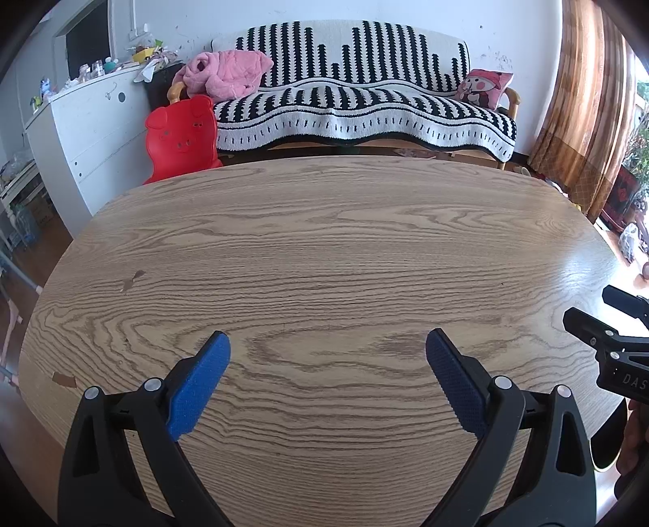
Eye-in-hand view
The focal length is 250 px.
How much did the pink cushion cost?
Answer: The photo can't tell me what the cushion cost.
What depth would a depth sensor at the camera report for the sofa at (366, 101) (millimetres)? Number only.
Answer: 823
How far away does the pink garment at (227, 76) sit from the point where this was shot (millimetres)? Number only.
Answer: 896
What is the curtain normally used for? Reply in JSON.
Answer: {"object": "curtain", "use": "covering a window to block light and give privacy"}
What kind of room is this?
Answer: It looks like a living area in a home.
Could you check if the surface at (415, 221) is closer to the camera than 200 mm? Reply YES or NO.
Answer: NO
